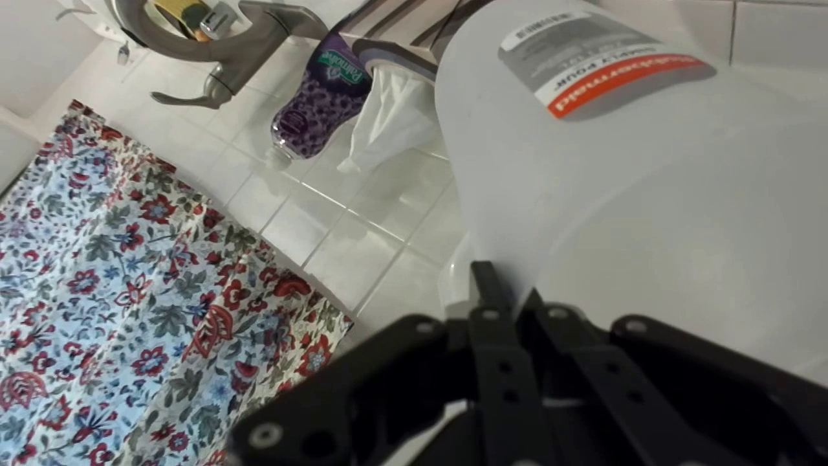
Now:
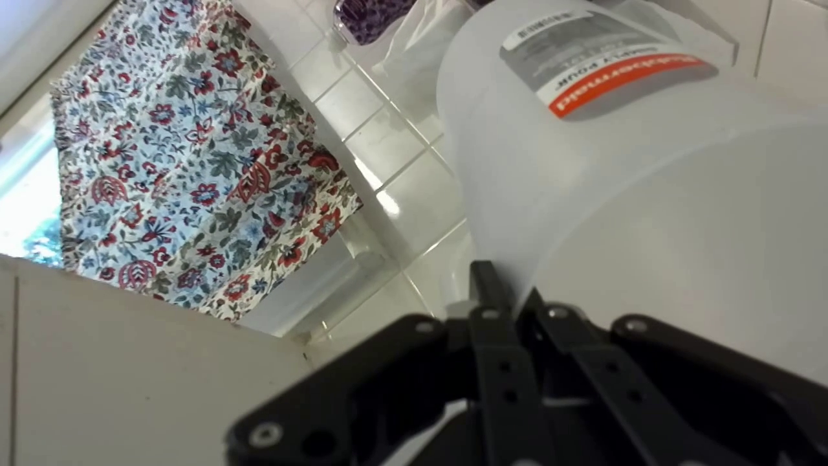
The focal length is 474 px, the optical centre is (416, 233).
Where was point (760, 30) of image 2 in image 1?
[731, 45]
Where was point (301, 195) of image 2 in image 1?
[272, 333]
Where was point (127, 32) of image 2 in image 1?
[31, 206]
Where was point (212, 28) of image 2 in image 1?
[134, 178]
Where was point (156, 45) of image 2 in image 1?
[67, 213]
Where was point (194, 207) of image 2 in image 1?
[138, 381]
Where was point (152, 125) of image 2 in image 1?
[73, 298]
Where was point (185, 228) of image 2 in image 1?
[129, 410]
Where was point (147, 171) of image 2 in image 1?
[71, 353]
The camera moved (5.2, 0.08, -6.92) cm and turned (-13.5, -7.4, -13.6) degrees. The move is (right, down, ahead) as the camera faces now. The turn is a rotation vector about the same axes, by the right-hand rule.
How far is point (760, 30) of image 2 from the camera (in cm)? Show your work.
Match in image 1: (731, 45)
Lens distortion: small
Without the rotation = (731, 45) rotated by (13.5, 7.4, 13.6) degrees = (937, -19)
Parallax in x = 937 − 760 = 177 px
Pixels from centre = 937 − 416 = 521 px
Depth = (focal length × move right − pixels from centre × move ahead) ÷ parallax = (474 × 5.2 − 521 × (-6.92)) ÷ 177 = (2464.8 − (-3605.32)) ÷ 177 = 6070.12 ÷ 177 = 34.3 cm
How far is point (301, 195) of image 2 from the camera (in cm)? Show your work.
Match in image 1: (272, 333)
Lens distortion: small
Without the rotation = (272, 333) rotated by (13.5, 7.4, 13.6) degrees = (332, 192)
Parallax in x = 332 − 301 = 31 px
Pixels from centre = 332 − 416 = -84 px
Depth = (focal length × move right − pixels from centre × move ahead) ÷ parallax = (474 × 5.2 − (-84) × (-6.92)) ÷ 31 = (2464.8 − 581.28) ÷ 31 = 1883.52 ÷ 31 = 60.8 cm
